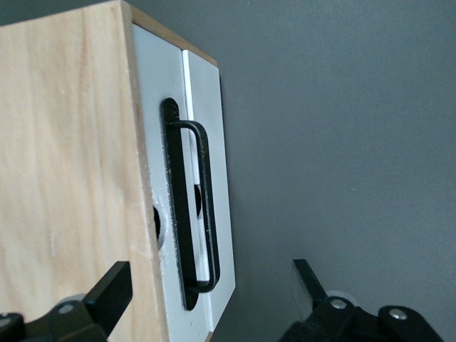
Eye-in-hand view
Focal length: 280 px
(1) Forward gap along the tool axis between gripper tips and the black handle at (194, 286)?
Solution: 4.1 inches
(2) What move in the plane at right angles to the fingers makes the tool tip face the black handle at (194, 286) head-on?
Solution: left: 1.0 inches, down: 2.3 inches
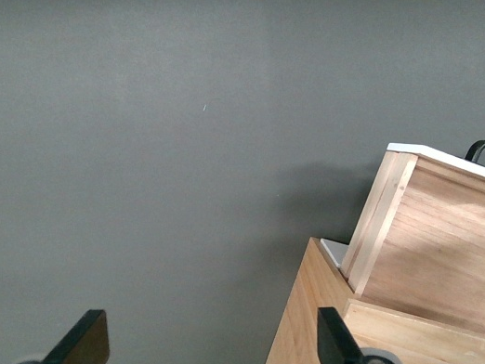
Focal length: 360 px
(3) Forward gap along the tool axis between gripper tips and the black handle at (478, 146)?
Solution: 8.9 inches
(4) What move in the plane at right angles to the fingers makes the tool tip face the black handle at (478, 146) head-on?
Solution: right: 10.6 inches, up: 3.8 inches
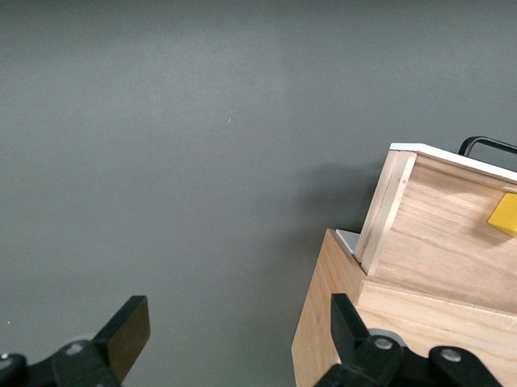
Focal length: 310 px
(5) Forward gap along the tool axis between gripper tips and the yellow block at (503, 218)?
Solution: 9.6 inches
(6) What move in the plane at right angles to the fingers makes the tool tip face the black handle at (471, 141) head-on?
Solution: right: 10.5 inches, up: 4.4 inches
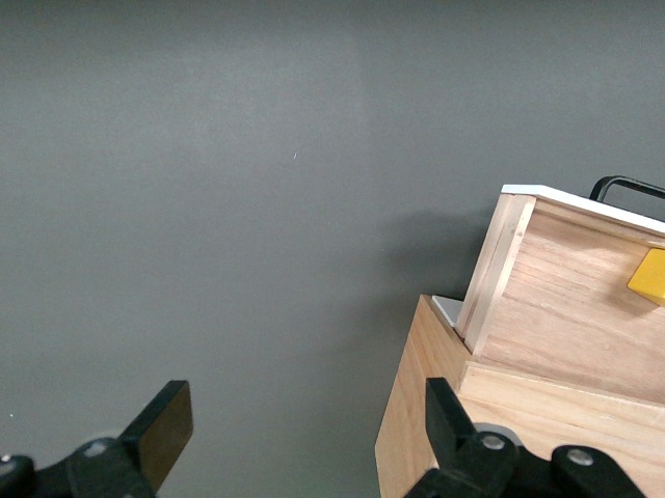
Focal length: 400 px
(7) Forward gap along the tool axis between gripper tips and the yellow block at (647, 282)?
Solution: 9.6 inches
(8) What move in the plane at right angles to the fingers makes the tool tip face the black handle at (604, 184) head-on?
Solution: right: 10.4 inches, up: 4.3 inches
